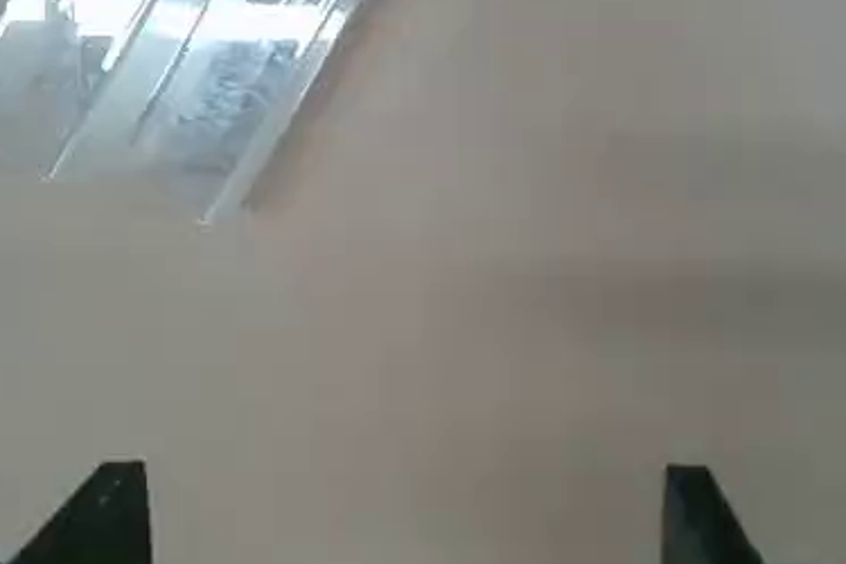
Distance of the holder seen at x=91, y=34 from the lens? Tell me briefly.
Somewhere near 46.1 centimetres.
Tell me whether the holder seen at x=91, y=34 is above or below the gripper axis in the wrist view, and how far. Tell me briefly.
Offset is 9.6 centimetres up.
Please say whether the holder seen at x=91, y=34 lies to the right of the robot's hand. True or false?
False.
